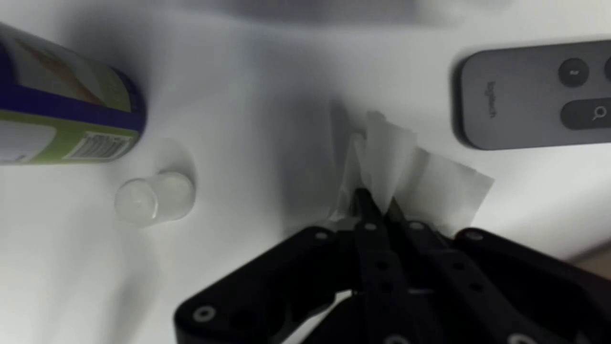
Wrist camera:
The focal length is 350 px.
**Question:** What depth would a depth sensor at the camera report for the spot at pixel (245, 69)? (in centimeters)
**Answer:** Approximately 17.7 cm.

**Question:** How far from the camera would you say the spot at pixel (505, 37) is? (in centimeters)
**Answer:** Approximately 16.7 cm.

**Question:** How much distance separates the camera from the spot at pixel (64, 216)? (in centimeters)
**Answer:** Approximately 18.9 cm.

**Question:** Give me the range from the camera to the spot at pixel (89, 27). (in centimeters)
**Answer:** Approximately 18.2 cm.

